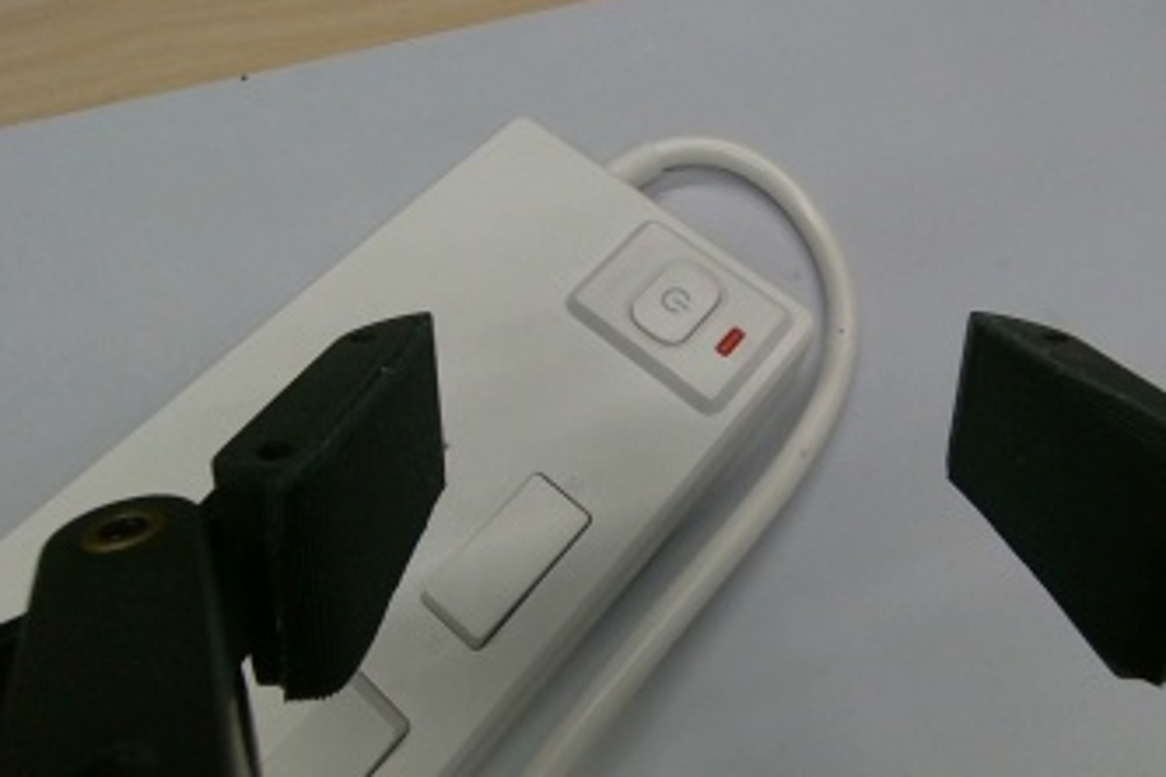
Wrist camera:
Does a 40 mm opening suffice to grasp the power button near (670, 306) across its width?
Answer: yep
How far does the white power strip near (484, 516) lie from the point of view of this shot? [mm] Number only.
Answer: 136
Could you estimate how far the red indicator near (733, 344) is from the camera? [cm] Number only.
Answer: 15.0
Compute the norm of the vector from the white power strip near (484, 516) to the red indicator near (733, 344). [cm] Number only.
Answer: 5.7
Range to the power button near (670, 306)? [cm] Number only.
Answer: 15.4
